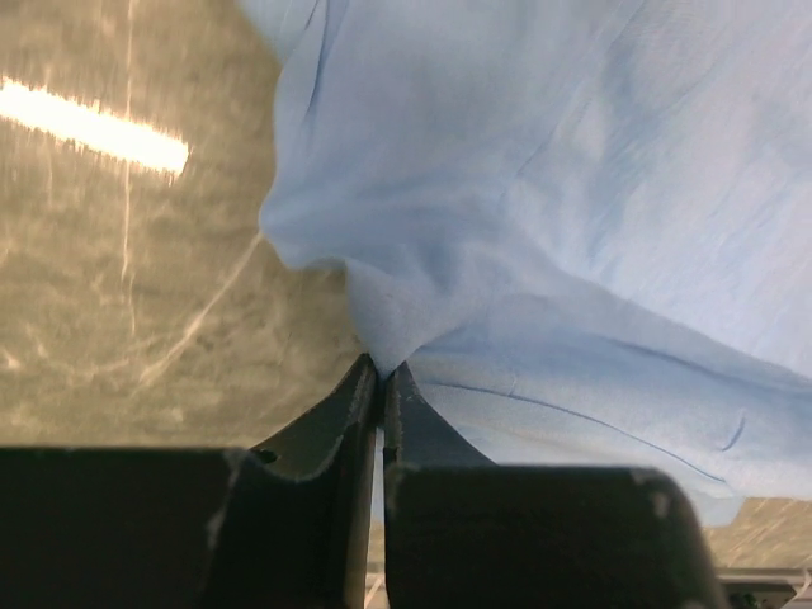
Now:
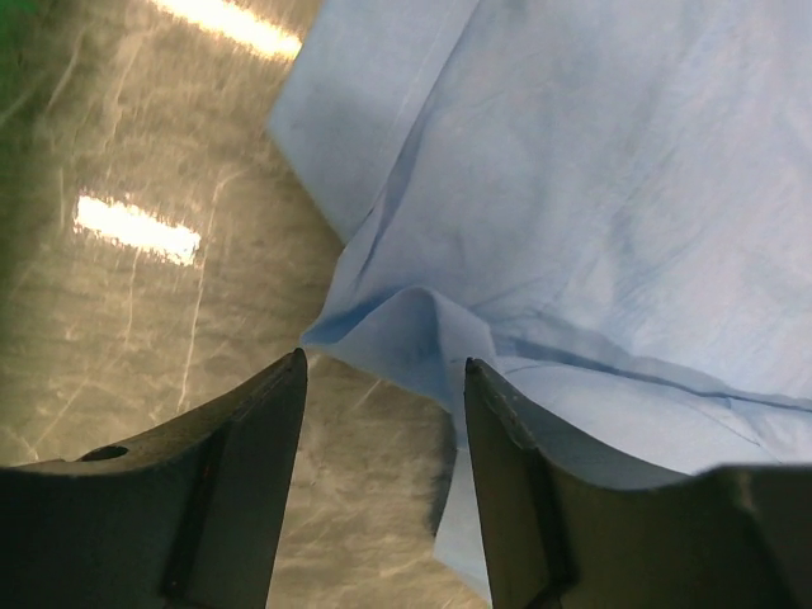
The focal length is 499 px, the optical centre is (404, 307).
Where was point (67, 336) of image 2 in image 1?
out of view
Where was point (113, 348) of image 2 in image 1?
[36, 205]
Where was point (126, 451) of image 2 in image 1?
on the gripper
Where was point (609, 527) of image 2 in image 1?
on the gripper
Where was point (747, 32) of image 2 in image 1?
out of view
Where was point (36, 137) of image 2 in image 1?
out of view
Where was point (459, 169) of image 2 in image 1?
out of view
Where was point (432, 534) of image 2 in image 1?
hidden
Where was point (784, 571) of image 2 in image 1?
on the gripper
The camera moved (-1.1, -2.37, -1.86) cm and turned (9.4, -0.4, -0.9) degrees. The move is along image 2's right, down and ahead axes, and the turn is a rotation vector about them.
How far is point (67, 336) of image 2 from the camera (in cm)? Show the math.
In image 1: out of view, so can't triangulate
Depth by eye ≈ 18.1 cm
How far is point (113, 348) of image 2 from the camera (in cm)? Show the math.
In image 1: (36, 205)
Lens distortion: small
Corrected for the turn = (36, 205) rotated by (-9.4, 0.4, 0.9) degrees = (50, 283)
Shift in y = 283 − 348 = -65 px
Pixels from centre = 283 − 307 = -24 px
Depth = (focal length × move down − pixels from centre × move ahead) / shift = (499 × (-2.37) − (-24) × (-1.86)) / (-65) = (-1182.63 − 44.64) / (-65) = -1227.27 / (-65) = 18.9 cm
